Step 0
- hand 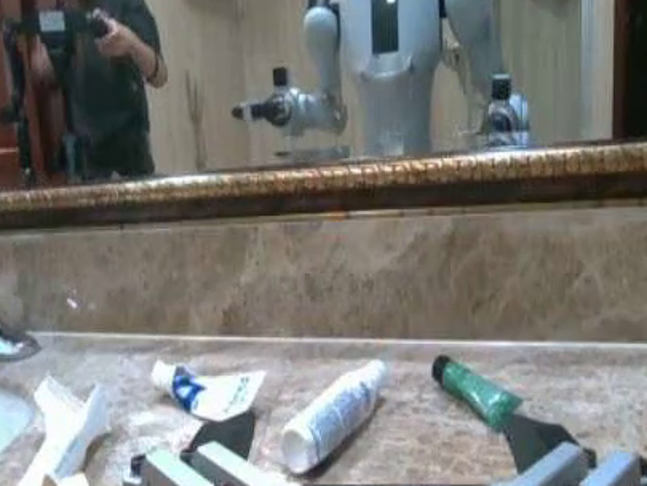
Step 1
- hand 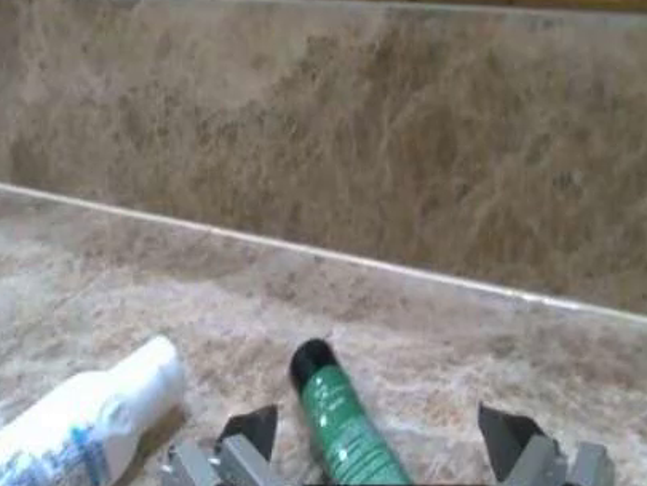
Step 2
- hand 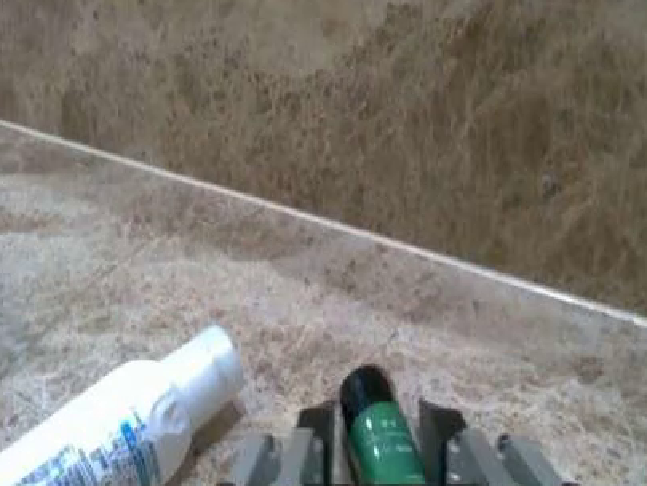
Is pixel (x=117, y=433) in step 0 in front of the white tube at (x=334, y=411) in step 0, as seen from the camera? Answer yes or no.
no
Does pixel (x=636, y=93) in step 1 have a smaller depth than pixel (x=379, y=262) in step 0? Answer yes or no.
yes
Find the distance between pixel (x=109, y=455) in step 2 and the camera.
19.1 cm
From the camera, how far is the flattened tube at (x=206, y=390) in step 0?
59.3 cm
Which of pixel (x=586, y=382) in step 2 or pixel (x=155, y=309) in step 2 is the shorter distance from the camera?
pixel (x=586, y=382) in step 2
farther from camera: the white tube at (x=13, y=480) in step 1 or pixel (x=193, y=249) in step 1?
pixel (x=193, y=249) in step 1
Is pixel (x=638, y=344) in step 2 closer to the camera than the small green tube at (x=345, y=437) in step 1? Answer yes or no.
no
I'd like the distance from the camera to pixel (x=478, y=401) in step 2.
23.6 cm
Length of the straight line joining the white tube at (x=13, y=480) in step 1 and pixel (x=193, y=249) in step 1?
18.4 cm
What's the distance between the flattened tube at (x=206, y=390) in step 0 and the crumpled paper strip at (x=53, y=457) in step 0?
16.6 cm
